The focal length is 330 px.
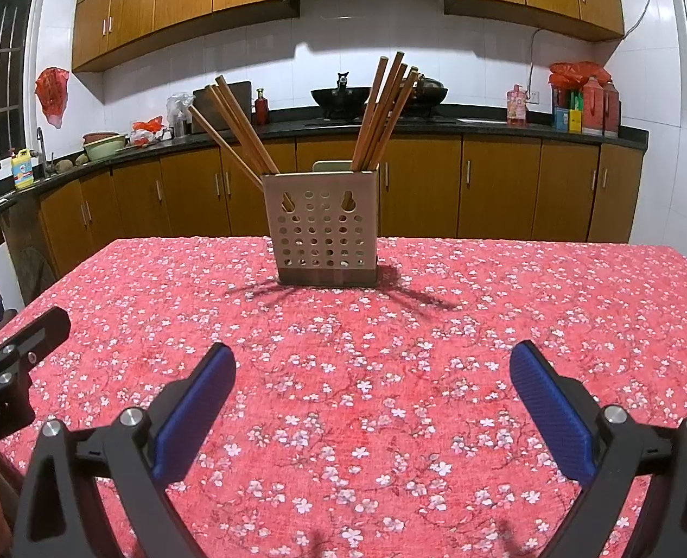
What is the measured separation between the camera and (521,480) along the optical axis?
171 millimetres

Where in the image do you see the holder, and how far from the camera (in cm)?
[328,235], 38.5 cm

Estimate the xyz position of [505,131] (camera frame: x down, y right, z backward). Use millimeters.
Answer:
(-673, 738, -1295)

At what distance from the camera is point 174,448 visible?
0.224 feet

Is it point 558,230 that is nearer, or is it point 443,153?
point 443,153

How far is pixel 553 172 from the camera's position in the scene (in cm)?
135.3

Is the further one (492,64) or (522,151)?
(492,64)

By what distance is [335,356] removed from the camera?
30.2cm

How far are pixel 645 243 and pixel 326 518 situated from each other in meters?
2.103

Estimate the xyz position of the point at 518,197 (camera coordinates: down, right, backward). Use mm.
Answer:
(-389, 852, -1435)

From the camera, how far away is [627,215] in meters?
1.395

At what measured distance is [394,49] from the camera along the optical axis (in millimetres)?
1615

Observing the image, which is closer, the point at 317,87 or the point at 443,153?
the point at 443,153

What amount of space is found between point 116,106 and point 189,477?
8.951 feet

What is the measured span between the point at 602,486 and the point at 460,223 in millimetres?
1606

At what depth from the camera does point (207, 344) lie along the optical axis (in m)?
0.322

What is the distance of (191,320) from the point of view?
36.0 centimetres

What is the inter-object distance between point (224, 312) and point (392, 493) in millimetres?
276
